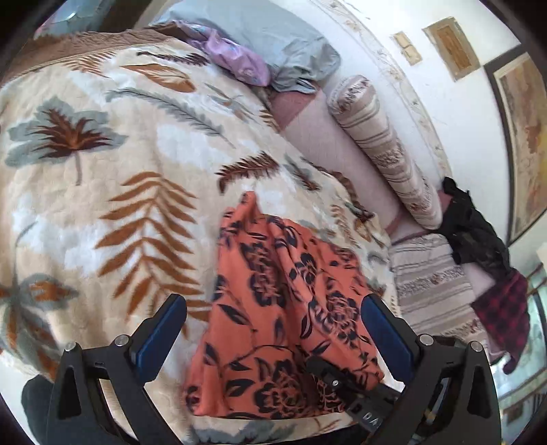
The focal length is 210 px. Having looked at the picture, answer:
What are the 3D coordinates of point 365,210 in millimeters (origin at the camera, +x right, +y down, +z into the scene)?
(350, -94, 731)

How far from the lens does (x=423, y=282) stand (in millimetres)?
685

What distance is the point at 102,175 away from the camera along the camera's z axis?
13.9 cm

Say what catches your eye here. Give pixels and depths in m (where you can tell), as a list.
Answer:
- grey pillow (274, 38)
- leaf-patterned blanket (103, 164): 0.143 m

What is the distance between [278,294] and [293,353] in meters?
0.064

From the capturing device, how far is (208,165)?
0.887 feet

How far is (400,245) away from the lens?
824 mm

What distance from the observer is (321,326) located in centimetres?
19.7

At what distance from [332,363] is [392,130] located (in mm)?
715

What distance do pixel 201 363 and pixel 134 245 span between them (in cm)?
10.3

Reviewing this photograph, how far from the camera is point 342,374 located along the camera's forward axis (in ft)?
0.527

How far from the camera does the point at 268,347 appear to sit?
169mm

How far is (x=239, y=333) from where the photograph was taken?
0.507 ft

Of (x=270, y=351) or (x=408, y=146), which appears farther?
(x=408, y=146)

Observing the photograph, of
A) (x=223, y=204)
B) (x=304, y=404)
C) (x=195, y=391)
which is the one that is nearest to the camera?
(x=195, y=391)

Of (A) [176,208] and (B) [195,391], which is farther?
(A) [176,208]

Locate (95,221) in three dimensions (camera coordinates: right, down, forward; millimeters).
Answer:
(-140, -11, 121)

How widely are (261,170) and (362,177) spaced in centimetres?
50.2
